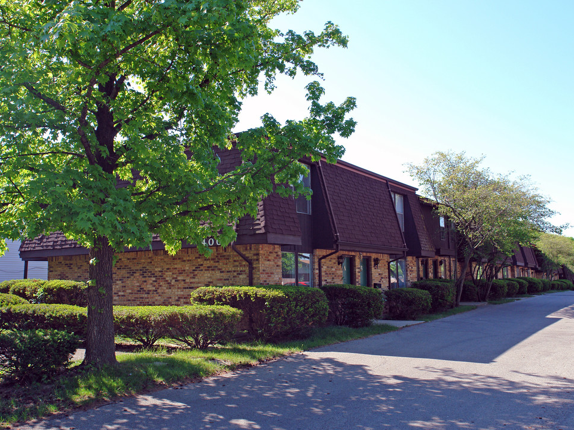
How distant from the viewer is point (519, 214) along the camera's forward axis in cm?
2194

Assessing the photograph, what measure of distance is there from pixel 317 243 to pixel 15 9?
10.8 m

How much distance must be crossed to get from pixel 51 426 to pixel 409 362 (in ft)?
21.4

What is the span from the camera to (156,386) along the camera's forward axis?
7.29 metres

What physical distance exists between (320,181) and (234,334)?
690cm

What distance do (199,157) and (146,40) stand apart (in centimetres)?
210

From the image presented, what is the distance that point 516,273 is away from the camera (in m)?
49.6

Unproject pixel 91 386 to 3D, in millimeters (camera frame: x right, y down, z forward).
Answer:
(-2933, 2575, 6858)

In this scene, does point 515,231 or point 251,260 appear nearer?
point 251,260

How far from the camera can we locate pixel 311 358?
9.68m

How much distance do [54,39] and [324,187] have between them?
36.6 ft

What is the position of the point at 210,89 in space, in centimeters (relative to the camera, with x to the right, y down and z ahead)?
(-137, -226, 824)

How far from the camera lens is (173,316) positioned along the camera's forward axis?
993 centimetres

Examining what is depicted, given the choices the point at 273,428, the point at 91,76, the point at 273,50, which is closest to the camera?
the point at 273,428

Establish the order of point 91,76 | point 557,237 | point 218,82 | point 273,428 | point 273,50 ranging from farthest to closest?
1. point 557,237
2. point 273,50
3. point 218,82
4. point 91,76
5. point 273,428

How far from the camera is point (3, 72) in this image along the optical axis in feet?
20.0

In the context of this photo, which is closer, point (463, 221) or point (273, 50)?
point (273, 50)

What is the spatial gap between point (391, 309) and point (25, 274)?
15.7 m

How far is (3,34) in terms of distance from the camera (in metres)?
6.99

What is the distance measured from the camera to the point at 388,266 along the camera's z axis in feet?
66.7

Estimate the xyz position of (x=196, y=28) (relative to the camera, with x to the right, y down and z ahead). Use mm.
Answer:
(-1322, -2718, 6689)

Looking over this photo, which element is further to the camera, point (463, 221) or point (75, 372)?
point (463, 221)

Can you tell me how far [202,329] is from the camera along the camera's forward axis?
9.98 metres
